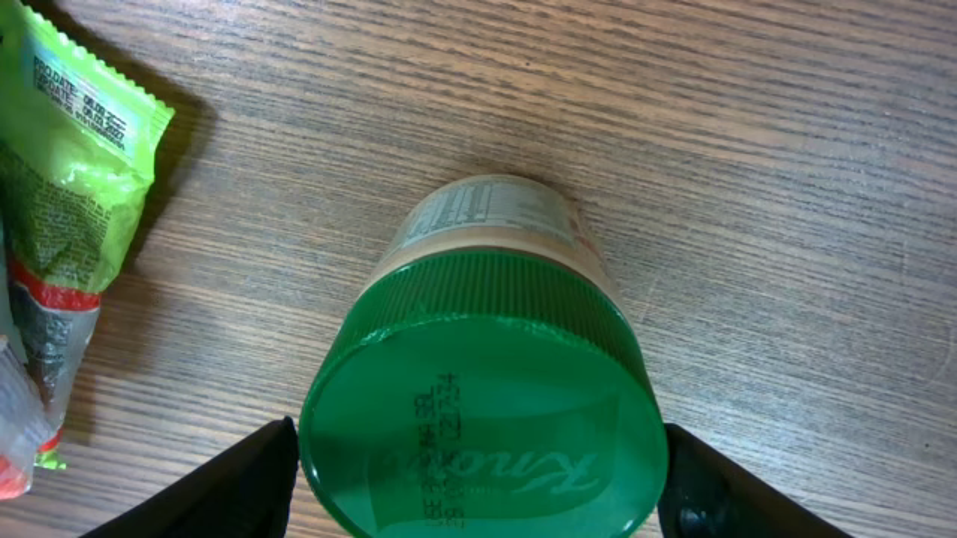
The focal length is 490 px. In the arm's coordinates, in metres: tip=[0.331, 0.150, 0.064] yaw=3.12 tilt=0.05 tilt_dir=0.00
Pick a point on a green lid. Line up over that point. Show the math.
Green lid: pixel (480, 419)
Spot straight below the gripper: (472, 445)
Offset right in the image ≈ 0.002 m
Offset up in the image ≈ 0.015 m
Image right, in the arm's axes = (cos(yaw), sin(yaw)) = (cos(3.12), sin(3.12)) = (-1.000, 0.022)
Image up, in the arm's axes = (-sin(yaw), cos(yaw)) = (-0.022, -1.000)
Move = offset right × image right + offset up × image up = 0.002 × (-1.000, 0.022) + 0.015 × (-0.022, -1.000) = (-0.002, -0.015) m
Target = tip + move = (0.331, 0.150) + (-0.002, -0.015) = (0.329, 0.135) m
Distance to move = √((-0.002)² + (-0.015)²) = 0.015 m
Lined up before the move (within 0.02 m)? 0.015 < 0.02, so yes
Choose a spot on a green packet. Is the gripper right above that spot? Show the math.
Green packet: pixel (60, 180)
Spot straight below the gripper: (472, 445)
Offset right in the image ≈ -0.130 m
Offset up in the image ≈ 0.034 m
Image right, in the arm's axes = (cos(yaw), sin(yaw)) = (cos(3.12), sin(3.12)) = (-1.000, 0.022)
Image up, in the arm's axes = (-sin(yaw), cos(yaw)) = (-0.022, -1.000)
Move = offset right × image right + offset up × image up = -0.130 × (-1.000, 0.022) + 0.034 × (-0.022, -1.000) = (0.129, -0.037) m
Target = tip + move = (0.331, 0.150) + (0.129, -0.037) = (0.460, 0.113) m
Distance to move = √(0.129² + (-0.037)²) = 0.134 m
Lined up (within 0.02 m)? 0.134 ≥ 0.02, so no
